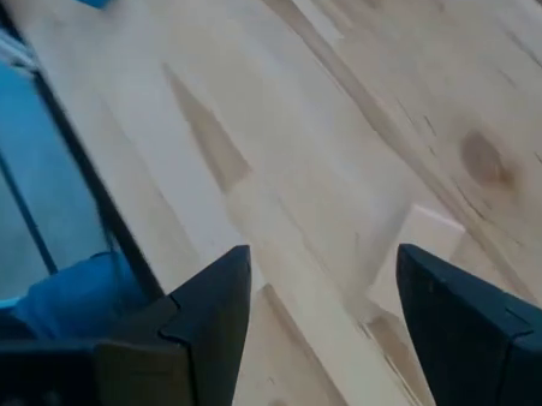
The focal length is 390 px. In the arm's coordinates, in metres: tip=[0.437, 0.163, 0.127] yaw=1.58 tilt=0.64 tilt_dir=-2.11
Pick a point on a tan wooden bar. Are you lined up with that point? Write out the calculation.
Tan wooden bar: at (430, 231)
Going straight down, the gripper lands at: (428, 221)
Offset right in the picture ≈ 0.001 m
Offset up in the picture ≈ -0.005 m
Picture right, in the arm's axes = (cos(yaw), sin(yaw)) = (cos(1.58), sin(1.58)) = (-0.009, 1.000)
Picture up, in the arm's axes = (-sin(yaw), cos(yaw)) = (-1.000, -0.009)
Move = offset right × picture right + offset up × picture up = 0.001 × (-0.009, 1.000) + (-0.005) × (-1.000, -0.009) = (0.005, 0.001) m
New position = tip + move = (0.437, 0.163) + (0.005, 0.001) = (0.442, 0.164) m
Length of the move = √(0.005² + 0.001²) = 0.005 m
Lined up (within 0.02 m)? 0.005 < 0.02, so yes
